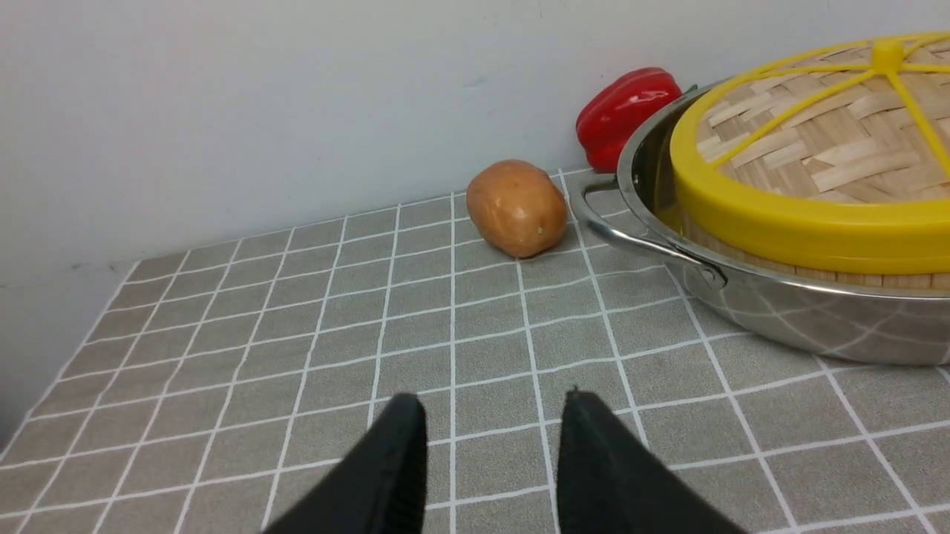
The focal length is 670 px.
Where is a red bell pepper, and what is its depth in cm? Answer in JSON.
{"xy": [631, 99], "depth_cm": 48.9}
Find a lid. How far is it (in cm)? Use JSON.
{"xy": [810, 145], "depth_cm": 30.7}
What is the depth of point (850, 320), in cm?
27.7
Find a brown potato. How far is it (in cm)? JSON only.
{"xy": [513, 195], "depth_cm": 43.8}
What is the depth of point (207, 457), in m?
0.369
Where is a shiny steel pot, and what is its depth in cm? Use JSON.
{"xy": [859, 323], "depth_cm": 27.6}
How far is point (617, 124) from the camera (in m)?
0.501
